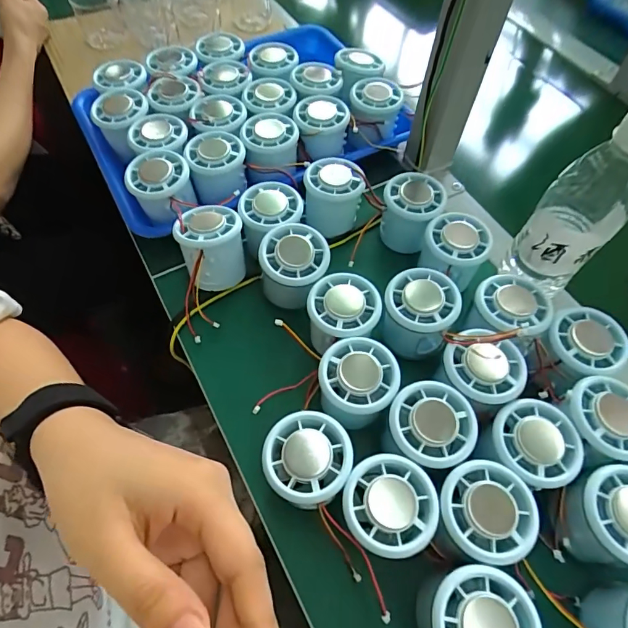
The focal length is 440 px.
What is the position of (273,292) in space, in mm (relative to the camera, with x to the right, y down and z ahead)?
(-34, -18, 364)

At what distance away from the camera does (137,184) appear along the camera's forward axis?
1.282 ft

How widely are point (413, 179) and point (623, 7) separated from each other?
0.60 meters

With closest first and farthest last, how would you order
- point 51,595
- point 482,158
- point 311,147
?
1. point 51,595
2. point 311,147
3. point 482,158

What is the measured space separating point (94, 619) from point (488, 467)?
0.914 ft

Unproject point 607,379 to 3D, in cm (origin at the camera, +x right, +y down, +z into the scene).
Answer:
(20.5, 4.6, 30.6)

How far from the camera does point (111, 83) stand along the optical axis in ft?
1.50

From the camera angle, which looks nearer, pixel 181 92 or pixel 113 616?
pixel 113 616

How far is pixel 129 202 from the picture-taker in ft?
1.36

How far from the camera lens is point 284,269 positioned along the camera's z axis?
1.149 feet

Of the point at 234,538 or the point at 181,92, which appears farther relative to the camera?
the point at 181,92

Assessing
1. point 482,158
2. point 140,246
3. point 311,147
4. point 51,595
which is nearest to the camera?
point 51,595

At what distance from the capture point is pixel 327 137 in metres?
0.44

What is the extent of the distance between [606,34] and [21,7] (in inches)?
34.52

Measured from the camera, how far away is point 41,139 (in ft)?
1.81

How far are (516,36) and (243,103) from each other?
2.445 feet

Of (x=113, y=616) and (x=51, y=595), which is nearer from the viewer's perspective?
(x=51, y=595)

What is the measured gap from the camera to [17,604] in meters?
0.25

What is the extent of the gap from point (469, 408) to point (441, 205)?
18.8 centimetres

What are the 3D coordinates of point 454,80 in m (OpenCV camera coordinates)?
(0.117, -0.195, 0.364)

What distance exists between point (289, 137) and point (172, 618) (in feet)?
1.25

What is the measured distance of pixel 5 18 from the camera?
534 millimetres

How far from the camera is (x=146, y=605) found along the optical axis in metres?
0.17
